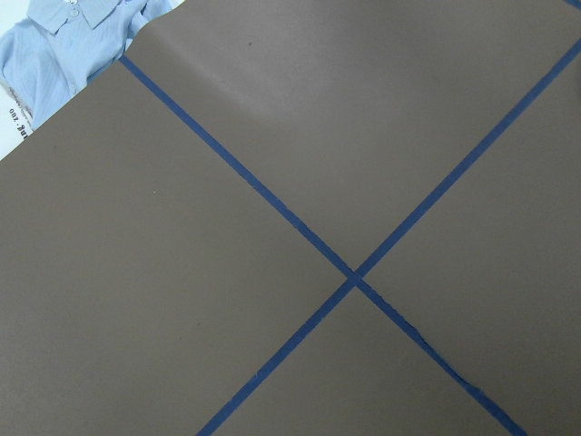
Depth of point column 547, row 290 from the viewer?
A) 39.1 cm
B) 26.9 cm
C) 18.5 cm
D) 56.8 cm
A
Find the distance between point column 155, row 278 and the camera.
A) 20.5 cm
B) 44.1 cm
B
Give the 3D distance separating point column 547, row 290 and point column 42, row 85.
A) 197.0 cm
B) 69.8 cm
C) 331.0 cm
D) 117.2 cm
B
